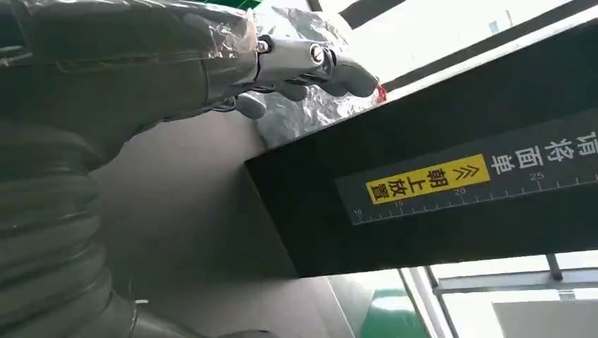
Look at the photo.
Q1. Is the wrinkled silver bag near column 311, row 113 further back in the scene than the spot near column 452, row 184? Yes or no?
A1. Yes

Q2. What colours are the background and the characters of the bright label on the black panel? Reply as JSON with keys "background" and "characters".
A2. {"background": "yellow", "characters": "black"}

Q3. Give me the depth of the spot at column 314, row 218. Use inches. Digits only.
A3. 11.2

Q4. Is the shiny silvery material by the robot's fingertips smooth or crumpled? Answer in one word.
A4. Crumpled

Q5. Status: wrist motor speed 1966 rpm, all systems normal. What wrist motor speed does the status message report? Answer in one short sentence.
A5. The wrist motor speed is 1966 rpm.

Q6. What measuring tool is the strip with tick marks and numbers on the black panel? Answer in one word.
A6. Ruler

